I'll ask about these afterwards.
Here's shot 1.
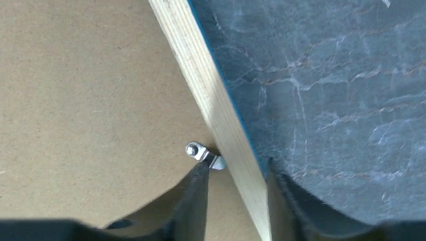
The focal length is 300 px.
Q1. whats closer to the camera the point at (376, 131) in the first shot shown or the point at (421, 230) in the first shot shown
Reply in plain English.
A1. Should be the point at (421, 230) in the first shot shown.

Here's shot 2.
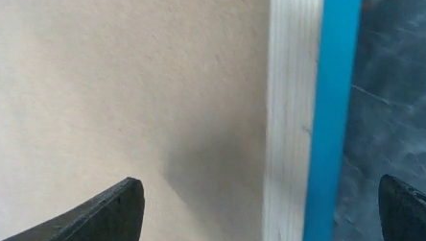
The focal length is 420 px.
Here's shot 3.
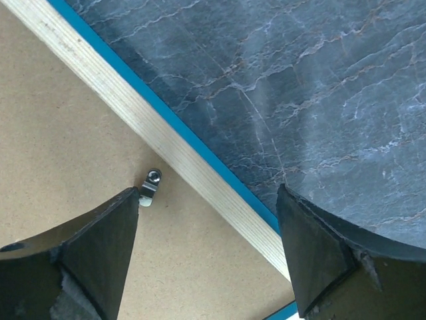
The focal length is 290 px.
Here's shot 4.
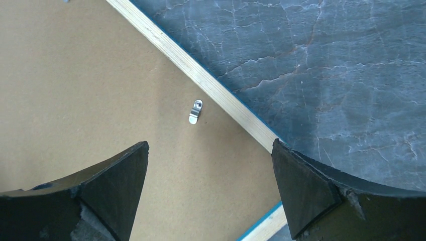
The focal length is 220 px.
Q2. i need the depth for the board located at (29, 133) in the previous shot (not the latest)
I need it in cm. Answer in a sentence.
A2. I'd say 14.6 cm.

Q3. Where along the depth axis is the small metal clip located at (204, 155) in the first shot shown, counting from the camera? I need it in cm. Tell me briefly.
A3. 15.4 cm, roughly.

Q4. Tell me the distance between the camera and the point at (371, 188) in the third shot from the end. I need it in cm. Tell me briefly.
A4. 15.7 cm or so.

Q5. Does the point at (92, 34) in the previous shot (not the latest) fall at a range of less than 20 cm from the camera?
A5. yes

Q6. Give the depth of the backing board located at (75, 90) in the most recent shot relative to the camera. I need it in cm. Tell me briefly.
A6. Roughly 23.7 cm from the viewpoint.

